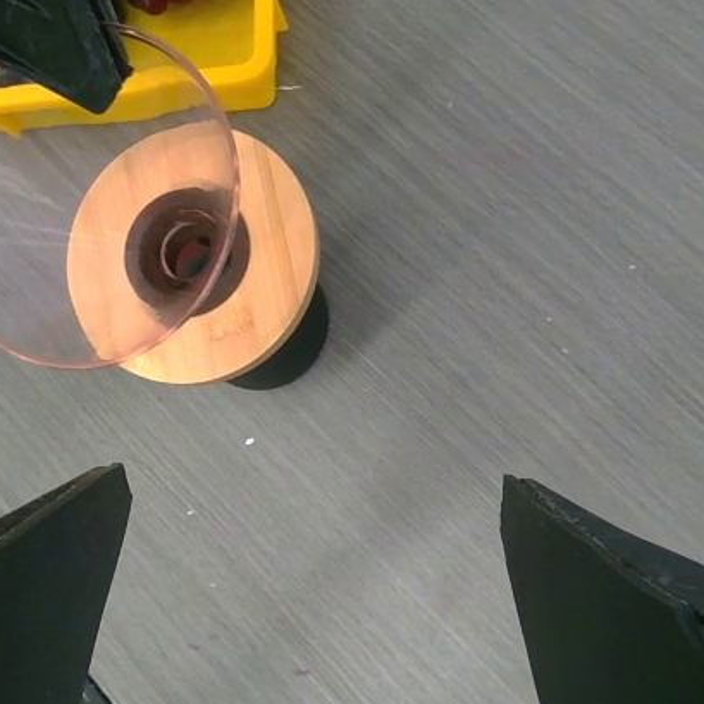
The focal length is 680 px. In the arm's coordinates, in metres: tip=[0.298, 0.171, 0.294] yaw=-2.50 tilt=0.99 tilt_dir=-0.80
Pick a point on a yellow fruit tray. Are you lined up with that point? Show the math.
Yellow fruit tray: pixel (226, 35)
Spot straight below the gripper: (403, 485)
Gap right in the image ≈ -0.118 m
Gap up in the image ≈ 0.308 m
Image right, in the arm's axes = (cos(yaw), sin(yaw)) = (cos(-2.50), sin(-2.50)) = (-0.801, -0.598)
Image up, in the arm's axes = (-sin(yaw), cos(yaw)) = (0.598, -0.801)
Move = gap right * image right + gap up * image up = -0.118 * (-0.801, -0.598) + 0.308 * (0.598, -0.801) = (0.279, -0.176) m
Target = tip + move = (0.298, 0.171) + (0.279, -0.176) = (0.577, -0.005) m
Distance to move = sqrt(0.279^2 + (-0.176)^2) = 0.330 m
Lined up (within 0.02 m)? 0.330 >= 0.02, so no
